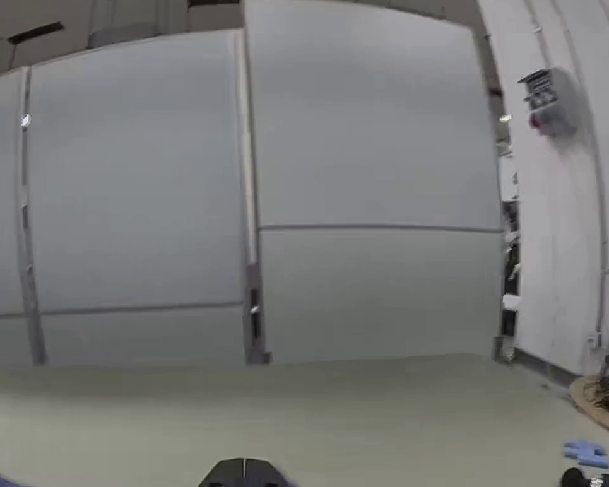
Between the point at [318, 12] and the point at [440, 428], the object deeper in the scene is the point at [318, 12].
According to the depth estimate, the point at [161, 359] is 1382 mm from the camera.
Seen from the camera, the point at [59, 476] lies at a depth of 406 mm.
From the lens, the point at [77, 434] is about 547 mm away.
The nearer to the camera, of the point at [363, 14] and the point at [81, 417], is the point at [81, 417].
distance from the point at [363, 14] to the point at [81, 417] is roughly 1951 mm
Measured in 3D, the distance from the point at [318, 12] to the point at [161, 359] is 1745 mm.
